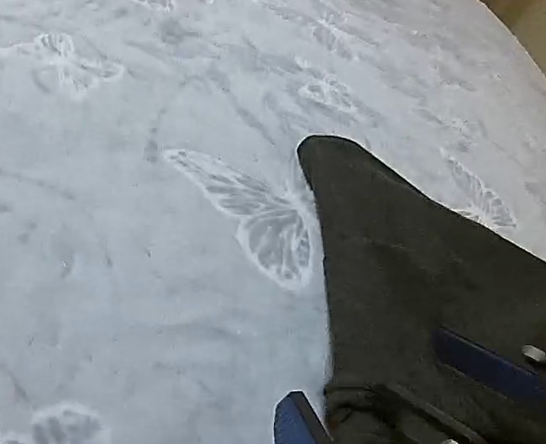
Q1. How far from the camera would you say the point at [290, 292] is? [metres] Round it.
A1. I'd say 0.27 metres.

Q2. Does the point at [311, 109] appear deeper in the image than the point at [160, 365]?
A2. yes

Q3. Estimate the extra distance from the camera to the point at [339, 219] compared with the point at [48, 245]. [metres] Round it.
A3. It's 0.11 metres deeper.

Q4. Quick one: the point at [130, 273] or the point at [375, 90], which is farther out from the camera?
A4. That's the point at [375, 90].

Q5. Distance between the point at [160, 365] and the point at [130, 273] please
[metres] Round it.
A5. Looks like 0.05 metres.

